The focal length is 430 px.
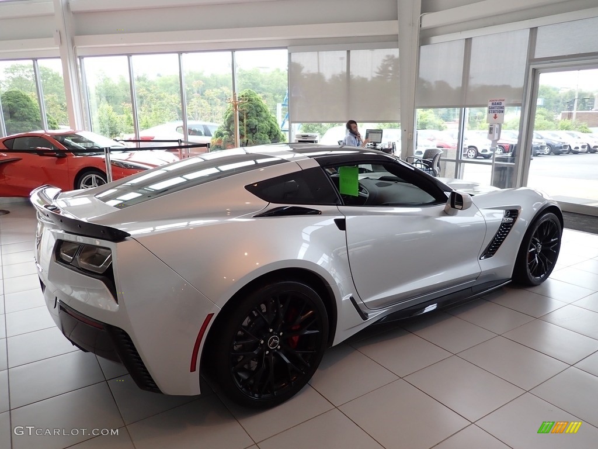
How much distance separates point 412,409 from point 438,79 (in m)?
8.09

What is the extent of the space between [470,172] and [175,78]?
7409 millimetres

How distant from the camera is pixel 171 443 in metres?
1.88

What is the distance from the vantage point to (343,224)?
225 centimetres

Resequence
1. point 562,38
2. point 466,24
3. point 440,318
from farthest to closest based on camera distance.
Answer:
point 466,24 → point 562,38 → point 440,318

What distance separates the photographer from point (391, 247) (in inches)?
96.0

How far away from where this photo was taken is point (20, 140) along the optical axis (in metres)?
6.98

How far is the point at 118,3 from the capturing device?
33.0 ft

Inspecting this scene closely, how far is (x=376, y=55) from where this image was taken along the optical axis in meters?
9.48

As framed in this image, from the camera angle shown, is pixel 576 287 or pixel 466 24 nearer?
pixel 576 287

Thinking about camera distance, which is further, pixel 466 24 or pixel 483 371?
pixel 466 24

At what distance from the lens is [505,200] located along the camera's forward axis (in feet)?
10.4

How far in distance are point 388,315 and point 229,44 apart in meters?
9.28

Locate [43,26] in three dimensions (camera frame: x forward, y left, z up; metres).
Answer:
(10.89, 6.53, 5.05)

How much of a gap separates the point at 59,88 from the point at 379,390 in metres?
12.5

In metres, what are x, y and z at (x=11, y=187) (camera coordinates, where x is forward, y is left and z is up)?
(6.83, 4.60, 0.58)

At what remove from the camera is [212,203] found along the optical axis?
2.01 meters

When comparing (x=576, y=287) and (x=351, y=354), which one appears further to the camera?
(x=576, y=287)

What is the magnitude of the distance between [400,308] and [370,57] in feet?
26.8

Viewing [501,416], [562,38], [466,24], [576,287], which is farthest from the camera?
[466,24]

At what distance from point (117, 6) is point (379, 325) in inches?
419

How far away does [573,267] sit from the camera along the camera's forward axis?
414 cm

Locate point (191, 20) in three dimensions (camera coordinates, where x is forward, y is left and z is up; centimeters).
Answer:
(998, 251, 476)
